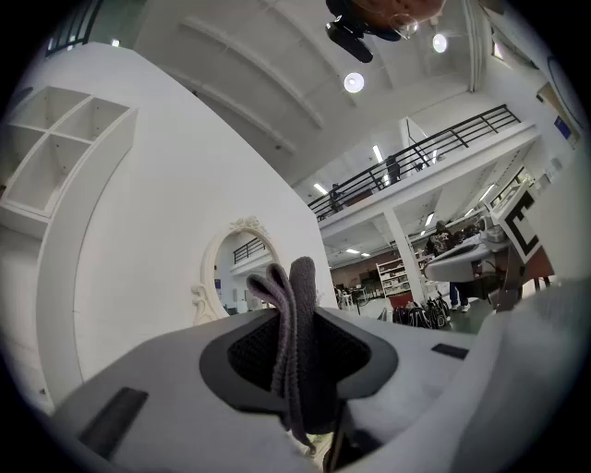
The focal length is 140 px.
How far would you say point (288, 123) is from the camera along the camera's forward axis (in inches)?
147.27

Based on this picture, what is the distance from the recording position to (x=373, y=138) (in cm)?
395.9

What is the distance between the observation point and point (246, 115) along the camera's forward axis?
335.2 cm

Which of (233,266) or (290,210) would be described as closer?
(233,266)

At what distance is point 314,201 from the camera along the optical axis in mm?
4312

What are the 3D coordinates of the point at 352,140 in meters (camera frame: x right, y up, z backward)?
(2.008, 3.393, -4.141)

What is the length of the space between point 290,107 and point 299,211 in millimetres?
4050

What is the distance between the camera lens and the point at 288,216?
1352mm

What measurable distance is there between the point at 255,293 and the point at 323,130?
5308 millimetres

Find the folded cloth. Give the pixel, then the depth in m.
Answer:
(294, 343), 0.083 m

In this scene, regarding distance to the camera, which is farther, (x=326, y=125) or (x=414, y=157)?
(x=326, y=125)

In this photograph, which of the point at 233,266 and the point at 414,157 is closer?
the point at 233,266

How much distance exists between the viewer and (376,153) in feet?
14.691

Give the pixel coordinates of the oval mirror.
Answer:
(239, 273)

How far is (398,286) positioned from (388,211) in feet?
13.572

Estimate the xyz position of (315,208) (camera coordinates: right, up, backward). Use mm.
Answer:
(618, 882, -4221)

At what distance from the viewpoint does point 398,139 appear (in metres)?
3.876

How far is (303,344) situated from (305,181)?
19.236ft

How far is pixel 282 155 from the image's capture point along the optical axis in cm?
467.5
